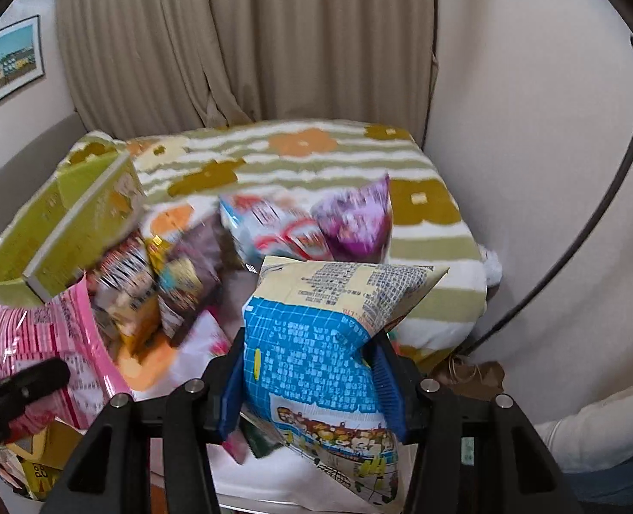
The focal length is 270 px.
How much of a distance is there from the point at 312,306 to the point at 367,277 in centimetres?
2.6

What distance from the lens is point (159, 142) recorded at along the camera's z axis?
109.3cm

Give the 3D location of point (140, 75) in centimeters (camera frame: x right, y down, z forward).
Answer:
(-101.8, -108.5, 101.7)

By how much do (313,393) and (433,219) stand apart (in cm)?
66.8

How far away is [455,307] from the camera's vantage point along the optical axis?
1.688 feet

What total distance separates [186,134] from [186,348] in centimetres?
129.5

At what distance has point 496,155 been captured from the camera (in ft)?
2.180

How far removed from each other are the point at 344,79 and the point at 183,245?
1326 millimetres

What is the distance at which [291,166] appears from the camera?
0.897 m

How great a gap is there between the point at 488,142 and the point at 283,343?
94.4 centimetres

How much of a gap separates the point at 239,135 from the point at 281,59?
0.461 metres

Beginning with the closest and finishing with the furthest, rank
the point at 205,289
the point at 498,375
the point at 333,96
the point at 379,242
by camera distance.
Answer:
the point at 205,289, the point at 379,242, the point at 498,375, the point at 333,96

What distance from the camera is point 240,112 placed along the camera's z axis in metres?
1.212

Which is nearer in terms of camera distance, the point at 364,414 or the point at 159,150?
the point at 364,414

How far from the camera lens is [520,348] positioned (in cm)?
53.9

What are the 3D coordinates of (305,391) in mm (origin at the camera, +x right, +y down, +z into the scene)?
(-4, 48, 86)

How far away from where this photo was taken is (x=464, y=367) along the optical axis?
612mm

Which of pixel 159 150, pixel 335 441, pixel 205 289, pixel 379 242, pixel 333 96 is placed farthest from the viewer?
pixel 333 96

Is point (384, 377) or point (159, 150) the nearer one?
point (384, 377)

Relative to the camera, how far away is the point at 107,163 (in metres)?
0.374

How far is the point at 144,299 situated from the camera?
0.750 ft

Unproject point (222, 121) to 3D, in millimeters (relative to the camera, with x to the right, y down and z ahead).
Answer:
(-515, -761, 1268)

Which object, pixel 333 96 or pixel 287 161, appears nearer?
pixel 287 161
